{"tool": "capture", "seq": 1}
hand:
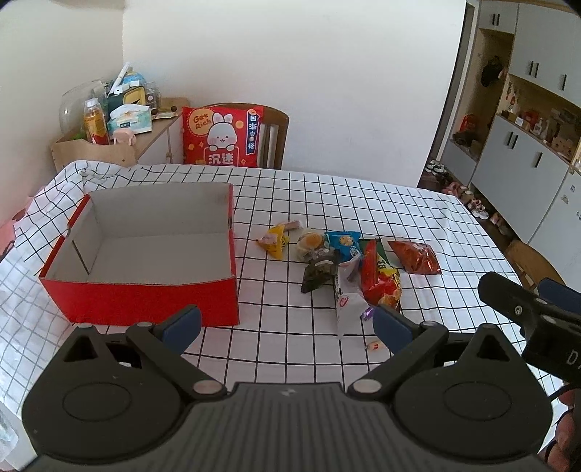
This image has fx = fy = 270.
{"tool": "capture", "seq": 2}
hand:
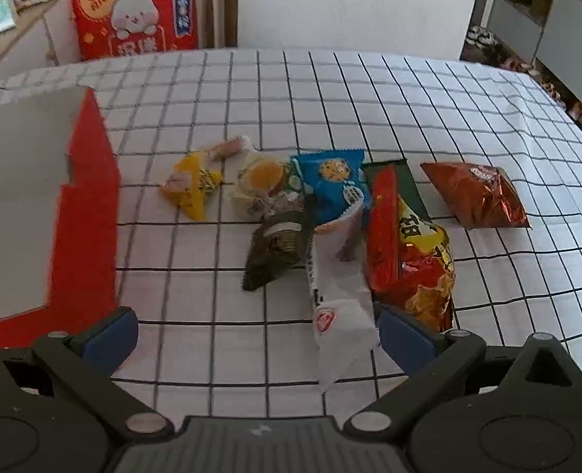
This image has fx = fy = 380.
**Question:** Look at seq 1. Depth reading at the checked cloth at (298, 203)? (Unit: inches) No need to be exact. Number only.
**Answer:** 24

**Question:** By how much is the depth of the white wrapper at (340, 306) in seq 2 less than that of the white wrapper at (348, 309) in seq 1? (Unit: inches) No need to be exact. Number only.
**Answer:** 5

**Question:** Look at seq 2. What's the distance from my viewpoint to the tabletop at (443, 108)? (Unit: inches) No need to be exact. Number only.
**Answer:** 18

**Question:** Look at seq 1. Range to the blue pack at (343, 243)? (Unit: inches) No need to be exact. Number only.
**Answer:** 18

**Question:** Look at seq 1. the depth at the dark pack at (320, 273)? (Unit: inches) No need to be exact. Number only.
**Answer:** 16

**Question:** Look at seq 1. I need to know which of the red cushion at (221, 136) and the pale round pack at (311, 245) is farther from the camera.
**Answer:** red cushion

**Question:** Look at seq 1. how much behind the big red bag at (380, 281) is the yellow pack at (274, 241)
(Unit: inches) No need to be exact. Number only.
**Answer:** 4

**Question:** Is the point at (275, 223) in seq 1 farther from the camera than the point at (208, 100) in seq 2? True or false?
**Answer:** true

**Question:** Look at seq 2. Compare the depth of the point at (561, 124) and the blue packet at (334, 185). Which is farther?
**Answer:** point at (561, 124)

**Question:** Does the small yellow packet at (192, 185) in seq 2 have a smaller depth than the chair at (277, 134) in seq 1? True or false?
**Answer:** true

